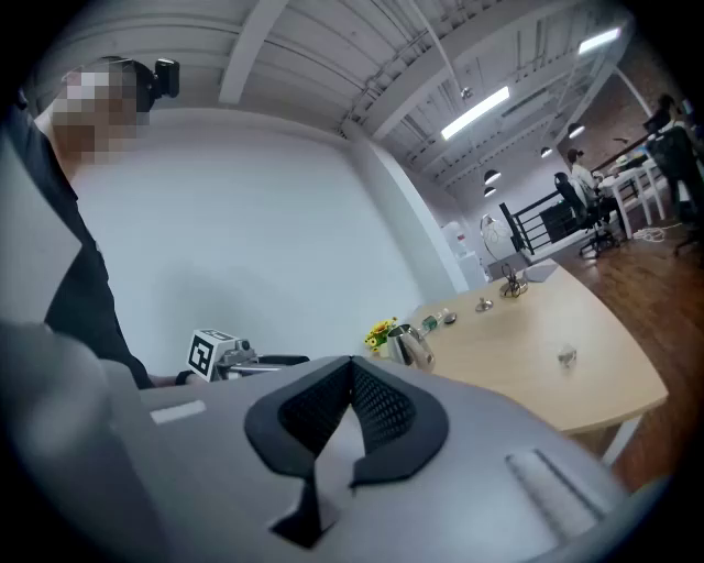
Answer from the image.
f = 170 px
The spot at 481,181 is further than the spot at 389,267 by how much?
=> It's 8.9 ft farther away.
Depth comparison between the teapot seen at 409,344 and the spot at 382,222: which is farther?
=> The spot at 382,222 lies farther out.
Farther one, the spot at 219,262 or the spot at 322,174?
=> The spot at 322,174 is more distant.
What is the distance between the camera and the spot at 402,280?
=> It's about 4.4 ft away.
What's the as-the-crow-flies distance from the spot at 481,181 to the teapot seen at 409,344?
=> Around 20.1 ft, point to point.
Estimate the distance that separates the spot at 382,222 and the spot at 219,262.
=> Looks like 4.3 ft.
